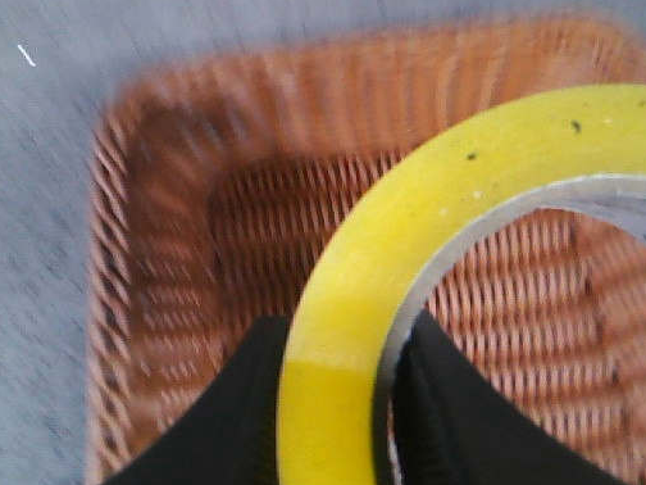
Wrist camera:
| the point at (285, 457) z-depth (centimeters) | 9.4 |
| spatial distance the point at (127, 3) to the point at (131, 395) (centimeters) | 22.7 |
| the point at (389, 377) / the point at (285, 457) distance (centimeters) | 1.9 |
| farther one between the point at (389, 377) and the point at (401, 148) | point at (401, 148) |
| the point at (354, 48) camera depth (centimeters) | 27.5 |
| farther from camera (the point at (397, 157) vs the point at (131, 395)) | point at (397, 157) |
